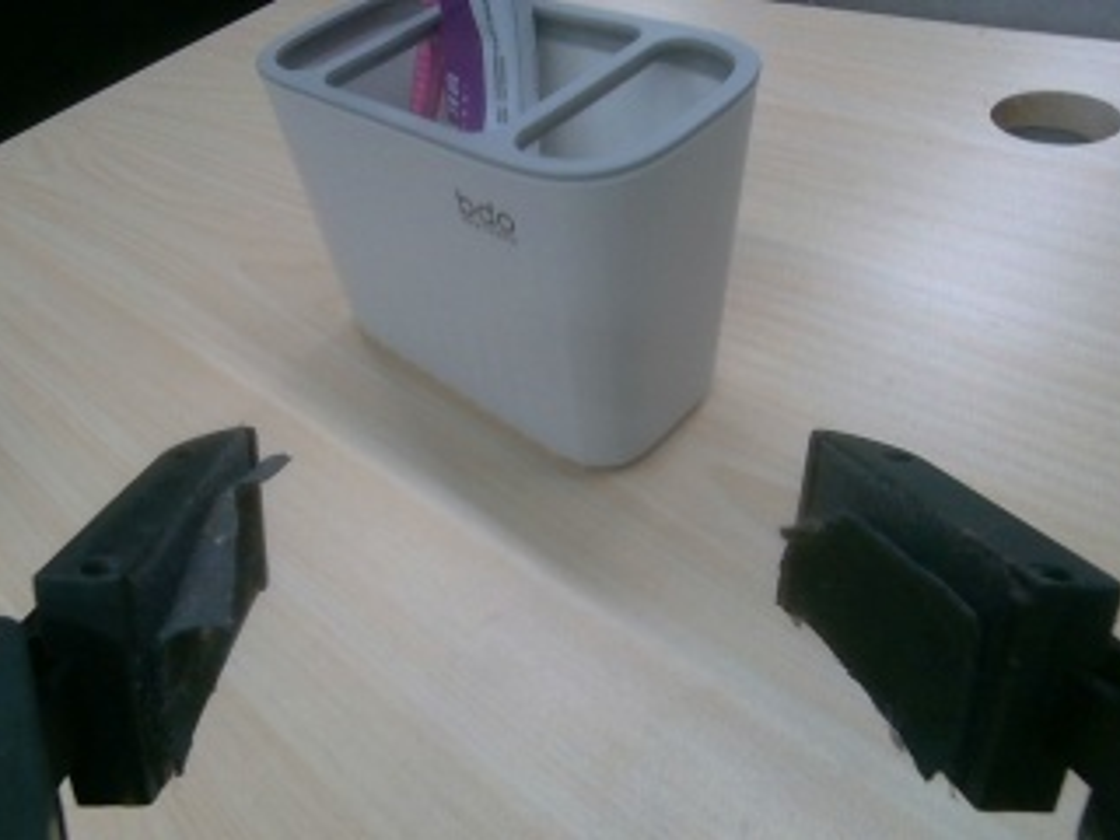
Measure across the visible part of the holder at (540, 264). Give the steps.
Actual span ≈ 14.2 cm
Opposite edges: (304, 192), (730, 257)
Span in pixels = √((730 − 304)² + (257 − 192)²) = 431 px
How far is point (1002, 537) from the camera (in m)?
0.070
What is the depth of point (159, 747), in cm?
7.0
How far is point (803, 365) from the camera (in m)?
0.270
